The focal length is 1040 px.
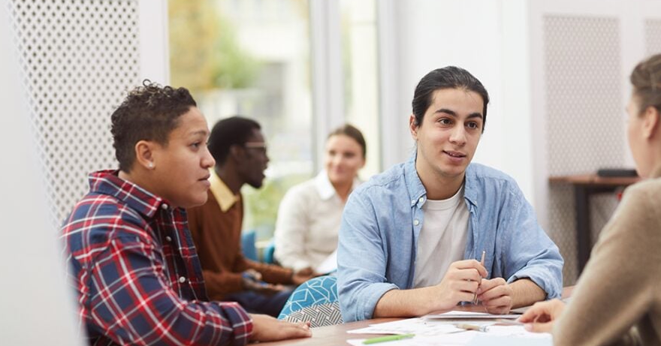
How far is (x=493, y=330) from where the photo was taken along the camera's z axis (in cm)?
234

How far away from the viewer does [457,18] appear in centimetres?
643

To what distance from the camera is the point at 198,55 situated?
5882mm

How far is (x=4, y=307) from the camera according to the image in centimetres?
180

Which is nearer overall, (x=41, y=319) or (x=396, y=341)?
(x=41, y=319)

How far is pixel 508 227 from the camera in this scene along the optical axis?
2.99 m

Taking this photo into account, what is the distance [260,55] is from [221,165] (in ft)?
5.28

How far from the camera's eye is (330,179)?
535 centimetres

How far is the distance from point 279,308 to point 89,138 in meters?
1.05

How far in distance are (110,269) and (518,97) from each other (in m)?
4.30

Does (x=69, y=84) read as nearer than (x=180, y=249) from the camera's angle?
No

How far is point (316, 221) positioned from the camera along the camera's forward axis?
5275mm

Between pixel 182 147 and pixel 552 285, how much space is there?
3.54 ft

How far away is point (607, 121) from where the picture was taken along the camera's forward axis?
6447mm

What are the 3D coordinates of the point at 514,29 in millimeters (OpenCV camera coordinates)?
(1081, -845, 6113)

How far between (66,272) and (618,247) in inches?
44.3

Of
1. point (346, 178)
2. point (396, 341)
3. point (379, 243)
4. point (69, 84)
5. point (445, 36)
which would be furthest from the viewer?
point (445, 36)

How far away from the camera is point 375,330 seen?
2.40 metres

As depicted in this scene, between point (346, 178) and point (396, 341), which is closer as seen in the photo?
point (396, 341)

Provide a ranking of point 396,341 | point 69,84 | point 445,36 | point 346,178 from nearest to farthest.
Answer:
point 396,341
point 69,84
point 346,178
point 445,36

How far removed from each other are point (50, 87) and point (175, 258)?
75.4 inches

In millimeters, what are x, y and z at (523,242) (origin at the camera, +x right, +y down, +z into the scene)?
(552, 199, 2964)

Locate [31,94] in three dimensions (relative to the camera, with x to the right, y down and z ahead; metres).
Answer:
(-1.16, -0.31, 4.10)
